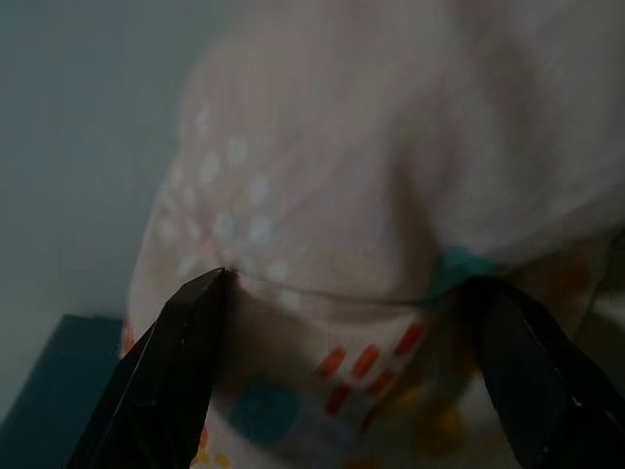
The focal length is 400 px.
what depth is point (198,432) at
~8.6 cm
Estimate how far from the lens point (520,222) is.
~7.2 cm
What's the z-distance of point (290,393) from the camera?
~9.3 cm
